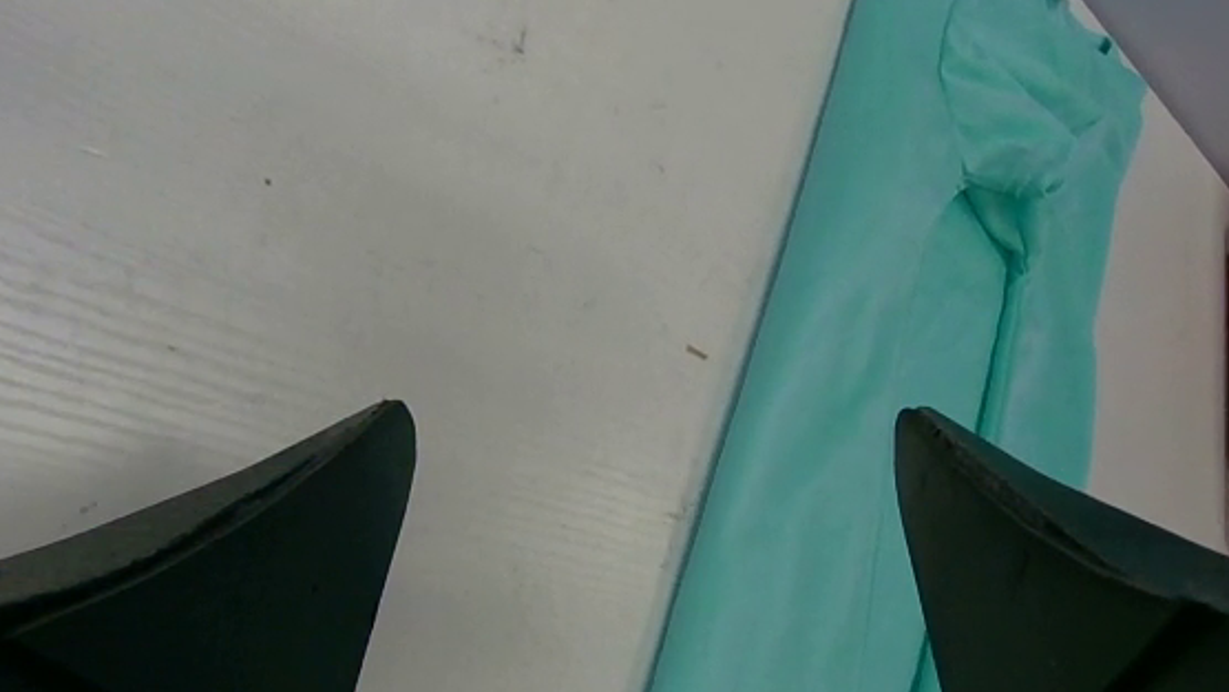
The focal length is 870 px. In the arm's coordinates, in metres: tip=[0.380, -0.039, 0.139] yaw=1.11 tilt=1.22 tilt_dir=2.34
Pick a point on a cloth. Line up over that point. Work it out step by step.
Cloth: pixel (938, 284)
Going straight down, the gripper lands at: (375, 447)
Gap right in the picture ≈ 0.272 m
Gap up in the picture ≈ 0.093 m
Picture right, in the arm's axes = (cos(yaw), sin(yaw)) = (cos(1.11), sin(1.11)) = (0.445, 0.896)
Picture up, in the arm's axes = (-sin(yaw), cos(yaw)) = (-0.896, 0.445)
Move = gap right × picture right + gap up × picture up = 0.272 × (0.445, 0.896) + 0.093 × (-0.896, 0.445) = (0.038, 0.285) m
Goal = tip + move = (0.380, -0.039) + (0.038, 0.285) = (0.418, 0.246) m
Length of the move = √(0.038² + 0.285²) = 0.288 m
Already lined up (within 0.02 m)? 0.288 ≥ 0.02, so no
